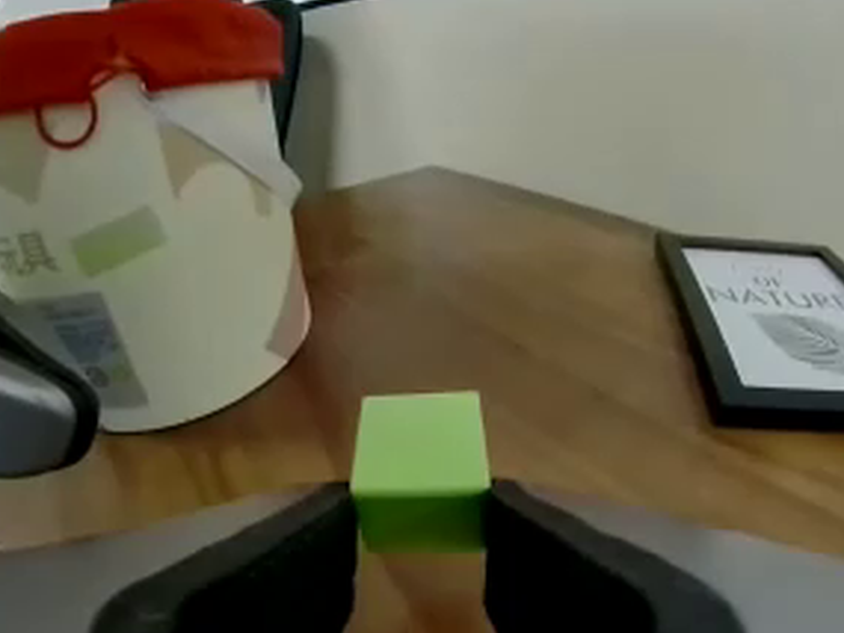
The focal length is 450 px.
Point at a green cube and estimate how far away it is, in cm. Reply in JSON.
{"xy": [422, 462], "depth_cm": 10.0}
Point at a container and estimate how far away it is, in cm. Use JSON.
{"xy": [122, 252], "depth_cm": 16.6}
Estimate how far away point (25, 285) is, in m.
0.159
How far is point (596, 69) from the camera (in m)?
0.469
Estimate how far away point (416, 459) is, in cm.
10.1
